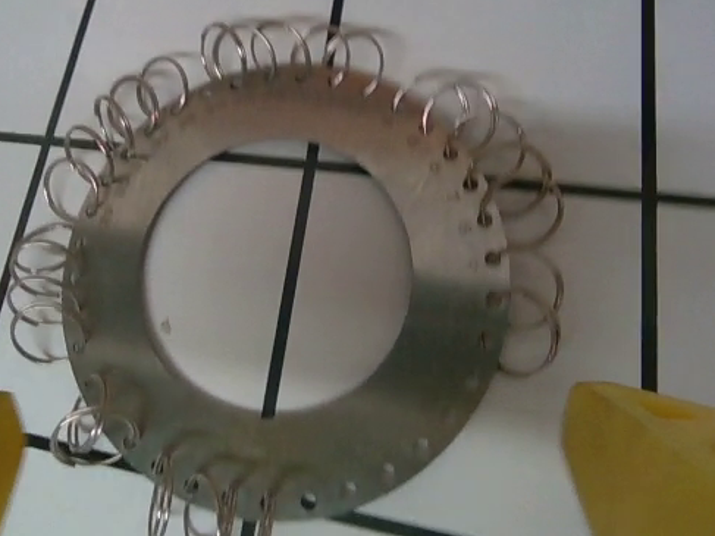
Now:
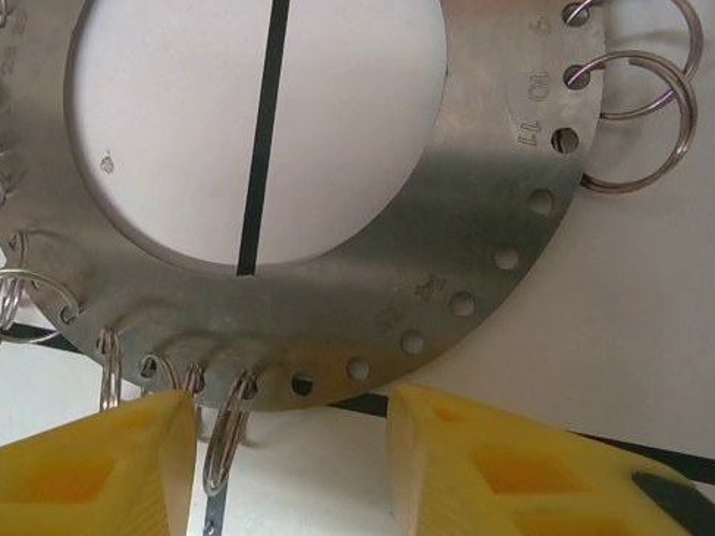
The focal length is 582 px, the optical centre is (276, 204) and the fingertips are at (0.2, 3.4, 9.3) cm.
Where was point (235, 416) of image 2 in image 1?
[261, 525]
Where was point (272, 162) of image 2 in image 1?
[290, 333]
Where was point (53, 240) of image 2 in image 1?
[122, 382]
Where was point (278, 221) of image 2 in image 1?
[293, 377]
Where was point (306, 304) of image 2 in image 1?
[313, 440]
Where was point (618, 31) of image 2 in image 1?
[516, 275]
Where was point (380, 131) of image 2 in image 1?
[368, 319]
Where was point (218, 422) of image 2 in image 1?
[244, 530]
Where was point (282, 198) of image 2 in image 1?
[297, 361]
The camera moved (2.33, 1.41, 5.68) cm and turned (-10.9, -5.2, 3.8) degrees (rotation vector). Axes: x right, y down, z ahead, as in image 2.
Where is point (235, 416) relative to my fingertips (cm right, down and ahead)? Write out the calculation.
In image 1: (261, 525)
Lens distortion: small
With the camera's turn undone = (261, 525) rotated by (10.9, 5.2, -3.8) degrees = (329, 392)
Disparity in x = 329 - 235 = 94 px
Pixels from centre = 329 - 276 = 53 px
Depth = (focal length × move right - pixels from centre × move ahead) / disparity = (582 × 2.33 - 53 × 5.68) / 94 = (1356.06 - 301.04) / 94 = 1055.02 / 94 = 11.2 cm
Right of the camera = (x - centre x) × depth / focal length = (235 - 276) × 11.2 / 582 = -0.8 cm
Down from the camera = (y - centre y) × depth / focal length = (416 - 204) × 11.2 / 582 = 4.1 cm
From the fingertips = (right, down, depth) - fingertips = (-0.8, 4.1, 11.2) - (0.2, 3.4, 9.3) = (-1.0, 0.7, 1.9) cm
Between the fingers? maybe
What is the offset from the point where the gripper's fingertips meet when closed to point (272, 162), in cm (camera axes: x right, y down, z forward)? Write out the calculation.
In image 1: (290, 333)
Lens distortion: small
With the camera's turn undone = (290, 333) rotated by (10.9, 5.2, -3.8) degrees = (347, 218)
Disparity in x = 347 - 272 = 75 px
Pixels from centre = 347 - 276 = 71 px
Depth = (focal length × move right - pixels from centre × move ahead) / disparity = (582 × 2.33 - 71 × 5.68) / 75 = (1356.06 - 403.28) / 75 = 952.78 / 75 = 12.7 cm
Right of the camera = (x - centre x) × depth / focal length = (272 - 276) × 12.7 / 582 = -0.1 cm
Down from the camera = (y - centre y) × depth / focal length = (162 - 204) × 12.7 / 582 = -0.9 cm
From the fingertips = (right, down, depth) - fingertips = (-0.1, -0.9, 12.7) - (0.2, 3.4, 9.3) = (-0.3, -4.3, 3.4) cm
Between the fingers? no
